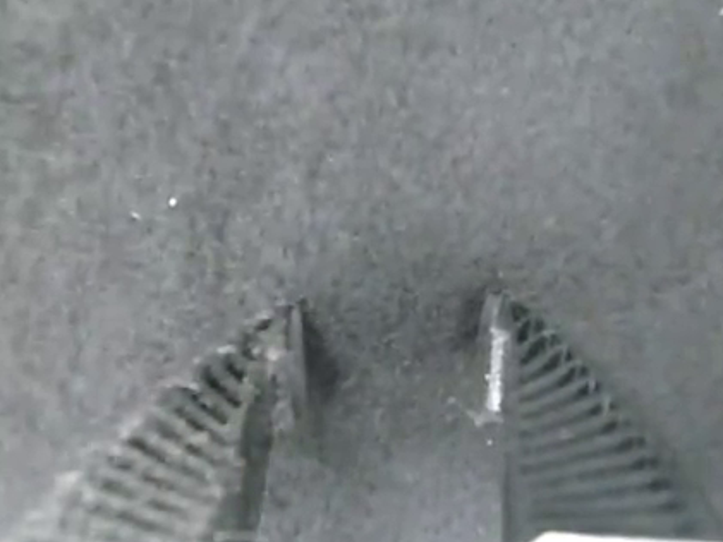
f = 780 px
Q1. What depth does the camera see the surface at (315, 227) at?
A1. 116 millimetres

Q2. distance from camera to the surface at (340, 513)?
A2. 129 millimetres

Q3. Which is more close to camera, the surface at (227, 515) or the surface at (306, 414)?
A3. the surface at (227, 515)

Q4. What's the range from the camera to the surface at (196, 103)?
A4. 111 millimetres

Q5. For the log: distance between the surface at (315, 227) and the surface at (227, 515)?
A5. 44 millimetres

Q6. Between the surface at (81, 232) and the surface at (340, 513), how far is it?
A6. 60 millimetres

